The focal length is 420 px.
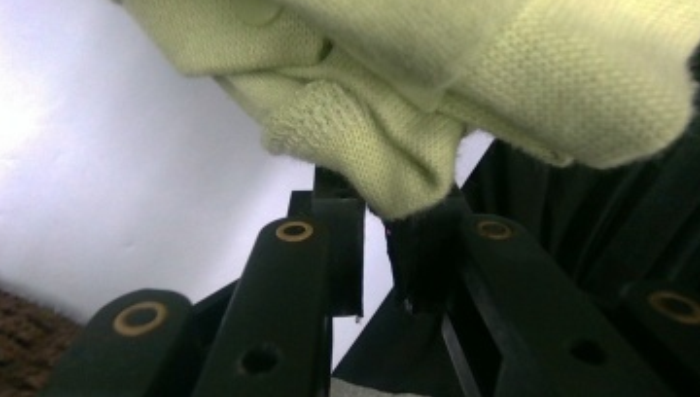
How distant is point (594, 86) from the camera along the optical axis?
0.06 metres

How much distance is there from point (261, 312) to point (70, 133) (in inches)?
6.00

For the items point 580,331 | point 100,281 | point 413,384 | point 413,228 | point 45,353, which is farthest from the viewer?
point 413,384

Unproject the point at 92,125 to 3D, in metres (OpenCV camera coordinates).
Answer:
(-0.103, -0.029, 0.168)

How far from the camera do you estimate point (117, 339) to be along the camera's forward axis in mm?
56

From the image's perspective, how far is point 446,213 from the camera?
0.08 meters

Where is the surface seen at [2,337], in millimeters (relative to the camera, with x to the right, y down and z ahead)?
(-131, 53, 158)

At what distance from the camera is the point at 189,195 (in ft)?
0.59

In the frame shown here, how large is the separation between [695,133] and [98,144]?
277mm

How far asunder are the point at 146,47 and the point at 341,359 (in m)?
0.17

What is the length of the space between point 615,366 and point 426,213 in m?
0.04

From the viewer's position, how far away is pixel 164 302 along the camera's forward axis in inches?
2.49

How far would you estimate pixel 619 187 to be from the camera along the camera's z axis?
0.21 m

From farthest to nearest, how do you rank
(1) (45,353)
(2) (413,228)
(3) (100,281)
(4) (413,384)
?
(4) (413,384) > (3) (100,281) > (1) (45,353) > (2) (413,228)

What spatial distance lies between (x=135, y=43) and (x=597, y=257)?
24.4cm

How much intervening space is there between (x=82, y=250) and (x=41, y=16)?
0.09 metres

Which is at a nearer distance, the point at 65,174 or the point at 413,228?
the point at 413,228

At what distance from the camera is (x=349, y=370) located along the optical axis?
21.6cm

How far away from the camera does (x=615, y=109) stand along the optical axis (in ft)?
0.20

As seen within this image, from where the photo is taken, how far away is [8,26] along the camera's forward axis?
155mm

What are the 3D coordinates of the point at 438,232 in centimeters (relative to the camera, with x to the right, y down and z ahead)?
(1.8, 0.7, 8.6)

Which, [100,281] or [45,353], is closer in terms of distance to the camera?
[45,353]

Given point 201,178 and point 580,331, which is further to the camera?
point 201,178
